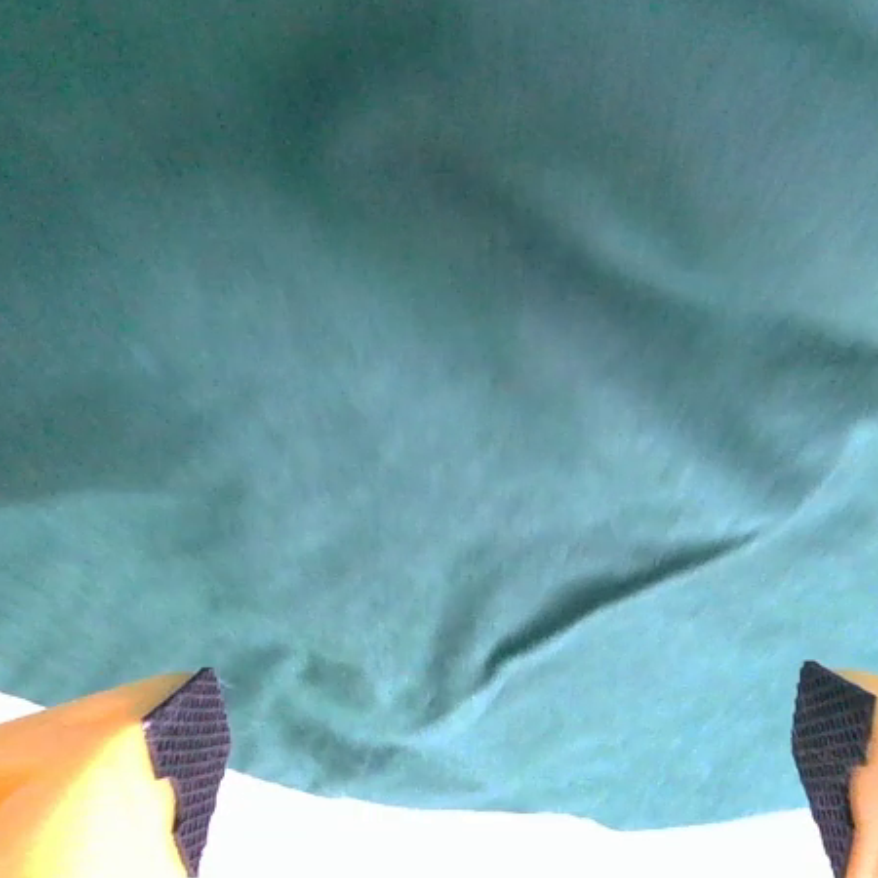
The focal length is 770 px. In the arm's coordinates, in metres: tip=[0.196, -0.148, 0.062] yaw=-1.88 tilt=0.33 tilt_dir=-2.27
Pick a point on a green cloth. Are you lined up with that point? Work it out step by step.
Green cloth: at (496, 358)
Spot straight below the gripper: (425, 495)
Gap right in the picture ≈ 0.013 m
Gap up in the picture ≈ 0.024 m
Picture right, in the arm's axes = (cos(yaw), sin(yaw)) = (cos(-1.88), sin(-1.88)) = (-0.304, -0.953)
Picture up, in the arm's axes = (-sin(yaw), cos(yaw)) = (0.953, -0.304)
Move = gap right * picture right + gap up * picture up = 0.013 * (-0.304, -0.953) + 0.024 * (0.953, -0.304) = (0.019, -0.020) m
Target = tip + move = (0.196, -0.148) + (0.019, -0.020) = (0.215, -0.168) m
Distance to move = sqrt(0.019^2 + (-0.020)^2) = 0.028 m
Lined up (within 0.02 m)? 0.028 >= 0.02, so no
